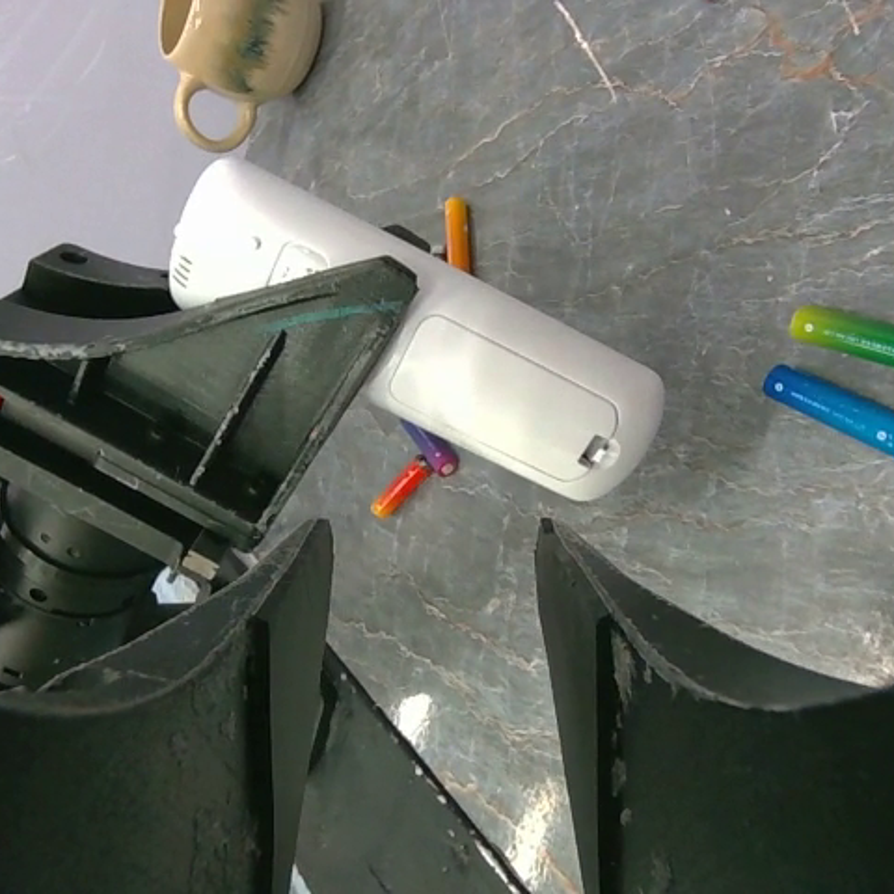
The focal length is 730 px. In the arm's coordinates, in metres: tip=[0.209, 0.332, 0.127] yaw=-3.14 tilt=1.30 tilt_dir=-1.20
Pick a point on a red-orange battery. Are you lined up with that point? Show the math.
Red-orange battery: pixel (418, 470)
Going straight down, the gripper lands at: (736, 560)
Offset right in the picture ≈ -0.150 m
Offset up in the picture ≈ 0.052 m
Picture right, in the arm's axes = (cos(yaw), sin(yaw)) = (cos(-3.14), sin(-3.14)) = (-1.000, -0.002)
Picture up, in the arm's axes = (-sin(yaw), cos(yaw)) = (0.002, -1.000)
Move = offset right × picture right + offset up × picture up = -0.150 × (-1.000, -0.002) + 0.052 × (0.002, -1.000) = (0.150, -0.052) m
Target = tip + move = (0.209, 0.332) + (0.150, -0.052) = (0.359, 0.280) m
Length of the move = √(0.150² + (-0.052)²) = 0.159 m
Lined up (within 0.02 m)? 0.159 ≥ 0.02, so no
